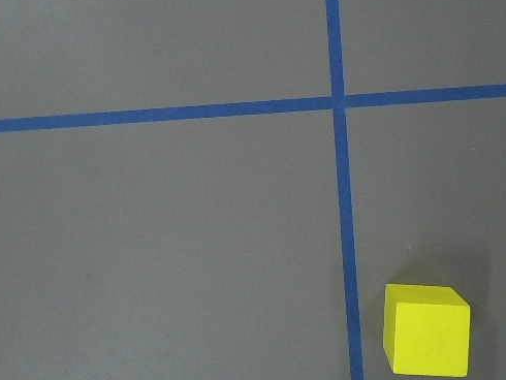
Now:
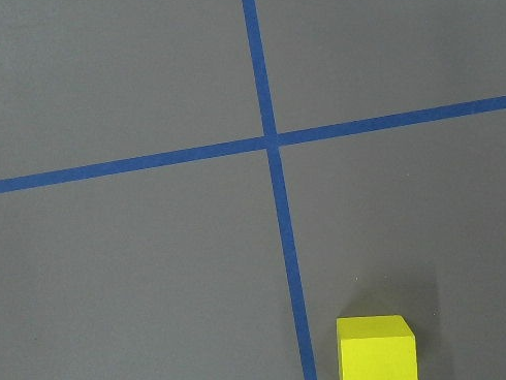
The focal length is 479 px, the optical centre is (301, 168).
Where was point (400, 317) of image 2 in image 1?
[450, 289]
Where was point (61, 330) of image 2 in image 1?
[114, 269]
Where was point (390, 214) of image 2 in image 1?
[450, 186]
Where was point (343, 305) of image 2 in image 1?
[394, 271]
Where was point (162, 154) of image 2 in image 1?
[228, 104]
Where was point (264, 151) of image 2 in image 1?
[330, 111]
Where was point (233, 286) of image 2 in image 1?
[287, 242]
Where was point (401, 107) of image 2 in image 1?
[472, 80]
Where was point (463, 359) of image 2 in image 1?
out of view
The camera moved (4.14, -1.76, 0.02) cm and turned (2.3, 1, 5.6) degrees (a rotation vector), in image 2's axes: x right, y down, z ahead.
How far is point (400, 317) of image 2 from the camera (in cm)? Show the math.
Match in image 1: (450, 289)
Lens distortion: small
Corrected for the turn = (450, 289) rotated by (-2.3, -1, -5.6) degrees = (454, 294)
Parallax in x = 454 - 400 = 54 px
Pixels from centre = 454 - 301 = 153 px
Depth = (focal length * move right - pixels from centre * move ahead) / parallax = (479 * 4.14 - 153 * 0.02) / 54 = (1983.06 - 3.06) / 54 = 1980 / 54 = 36.7 cm
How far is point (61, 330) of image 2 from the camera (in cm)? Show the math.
Match in image 1: (114, 269)
Lens distortion: small
Corrected for the turn = (114, 269) rotated by (-2.3, -1, -5.6) degrees = (114, 309)
Parallax in x = 114 - 61 = 53 px
Pixels from centre = 114 - 301 = -187 px
Depth = (focal length * move right - pixels from centre * move ahead) / parallax = (479 * 4.14 - (-187) * 0.02) / 53 = (1983.06 - (-3.74)) / 53 = 1986.8 / 53 = 37.5 cm
